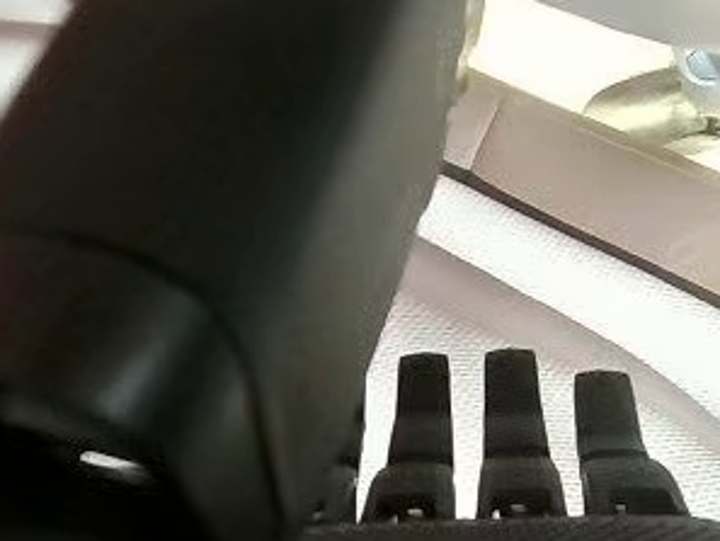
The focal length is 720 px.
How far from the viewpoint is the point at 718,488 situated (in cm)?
35.2

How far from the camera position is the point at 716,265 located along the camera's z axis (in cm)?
50.0

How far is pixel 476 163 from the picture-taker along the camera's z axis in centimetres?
58.0

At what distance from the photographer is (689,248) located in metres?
0.508
